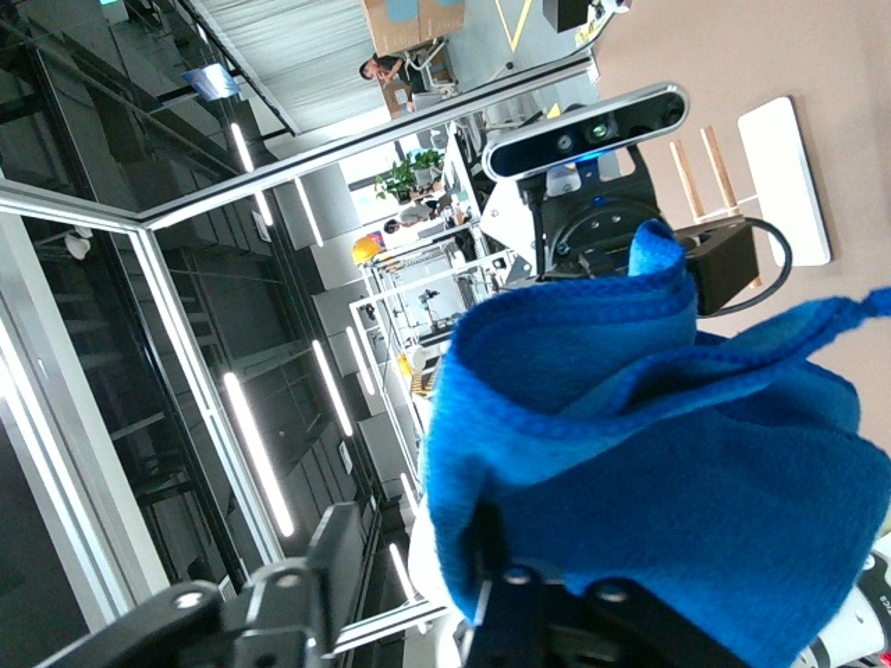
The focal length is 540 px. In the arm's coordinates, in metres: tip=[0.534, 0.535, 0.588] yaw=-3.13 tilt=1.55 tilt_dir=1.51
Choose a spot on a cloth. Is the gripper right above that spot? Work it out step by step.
Cloth: at (666, 455)
Where the gripper would land: (830, 392)
Error right in the image ≈ -0.004 m
Error up in the image ≈ 0.014 m, ignoring height (the point only appears below the landing spot because of the viewpoint)
Image right, in the arm's axes = (cos(yaw), sin(yaw)) = (cos(-3.13), sin(-3.13)) = (-1.000, -0.012)
Image up, in the arm's axes = (-sin(yaw), cos(yaw)) = (0.012, -1.000)
Move = error right × image right + error up × image up = -0.004 × (-1.000, -0.012) + 0.014 × (0.012, -1.000) = (0.004, -0.014) m
Goal = tip + move = (0.534, 0.535) + (0.004, -0.014) = (0.538, 0.521) m
Distance to move = √(0.004² + (-0.014)²) = 0.015 m
Lined up (within 0.02 m)? 0.015 < 0.02, so yes
